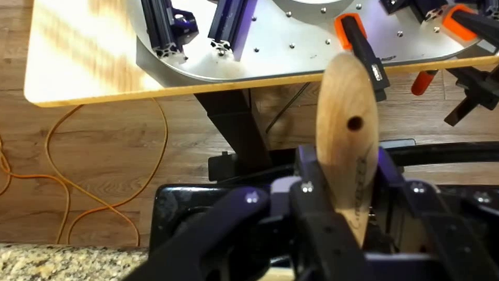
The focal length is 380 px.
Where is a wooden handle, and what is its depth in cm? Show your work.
Pixel: (347, 120)
Edges: (316, 147), (377, 149)
Apparent span = √((377 − 316)² + (149 − 147)²) = 61 px
True span ≈ 2.3 cm
Depth = focal length × true span ÷ apparent span = 380 × 2.3 ÷ 61 = 14.3 cm
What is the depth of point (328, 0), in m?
0.409
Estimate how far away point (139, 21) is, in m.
0.446
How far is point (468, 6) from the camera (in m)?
0.422
